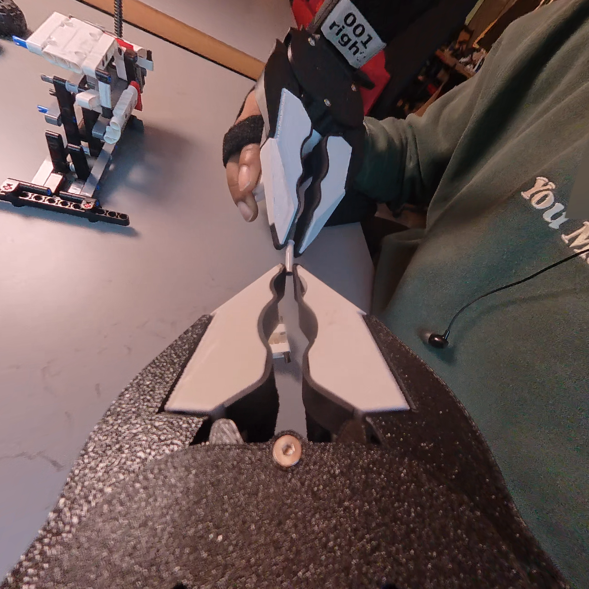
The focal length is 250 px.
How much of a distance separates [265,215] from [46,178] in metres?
0.195

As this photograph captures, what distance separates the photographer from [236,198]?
7.33 inches

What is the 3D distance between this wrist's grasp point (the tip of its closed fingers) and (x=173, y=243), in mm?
141

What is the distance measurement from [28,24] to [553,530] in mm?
724

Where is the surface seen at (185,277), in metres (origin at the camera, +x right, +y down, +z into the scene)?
(-0.095, -0.015, 0.217)

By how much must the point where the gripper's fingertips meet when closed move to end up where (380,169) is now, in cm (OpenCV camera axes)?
(12.0, -16.1, 19.4)

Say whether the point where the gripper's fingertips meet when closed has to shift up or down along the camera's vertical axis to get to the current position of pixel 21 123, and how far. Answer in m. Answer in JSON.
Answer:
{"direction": "up", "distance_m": 0.148}

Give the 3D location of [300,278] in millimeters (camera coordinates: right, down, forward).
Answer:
(3, -8, 123)

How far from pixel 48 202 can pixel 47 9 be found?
0.398 metres

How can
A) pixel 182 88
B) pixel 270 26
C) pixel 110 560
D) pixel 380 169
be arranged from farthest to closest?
pixel 270 26 > pixel 182 88 > pixel 380 169 > pixel 110 560

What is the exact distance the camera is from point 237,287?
9.11 inches

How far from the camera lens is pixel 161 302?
0.197 meters

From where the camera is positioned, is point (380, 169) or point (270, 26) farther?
point (270, 26)

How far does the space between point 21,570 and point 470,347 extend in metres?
0.245

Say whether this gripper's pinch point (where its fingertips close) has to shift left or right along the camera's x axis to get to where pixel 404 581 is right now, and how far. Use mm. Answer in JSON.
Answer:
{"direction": "right", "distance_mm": 16}

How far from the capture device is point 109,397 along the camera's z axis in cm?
15.3

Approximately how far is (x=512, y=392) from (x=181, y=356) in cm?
21.8

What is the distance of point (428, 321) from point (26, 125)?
0.419 meters

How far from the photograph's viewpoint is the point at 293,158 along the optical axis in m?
0.155

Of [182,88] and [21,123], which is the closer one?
[21,123]

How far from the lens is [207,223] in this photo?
25.8 cm

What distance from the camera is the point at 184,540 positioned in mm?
41

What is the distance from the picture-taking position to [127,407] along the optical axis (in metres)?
0.064

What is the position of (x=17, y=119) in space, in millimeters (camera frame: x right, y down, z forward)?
(-264, -167, 236)

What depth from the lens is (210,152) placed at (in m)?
0.324

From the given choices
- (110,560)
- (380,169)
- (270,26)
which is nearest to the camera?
(110,560)

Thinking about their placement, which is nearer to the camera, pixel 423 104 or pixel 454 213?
pixel 454 213
